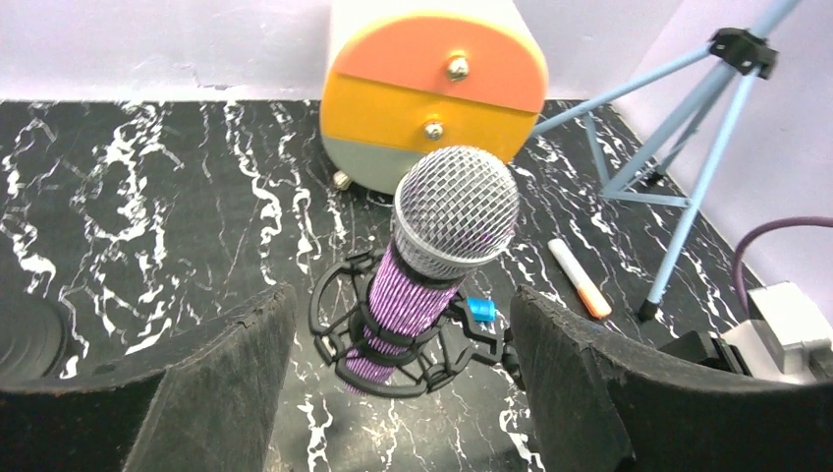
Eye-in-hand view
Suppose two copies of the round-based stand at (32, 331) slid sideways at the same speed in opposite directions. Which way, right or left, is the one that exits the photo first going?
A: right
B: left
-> B
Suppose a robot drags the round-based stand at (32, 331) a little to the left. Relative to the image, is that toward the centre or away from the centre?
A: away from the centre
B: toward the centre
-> A
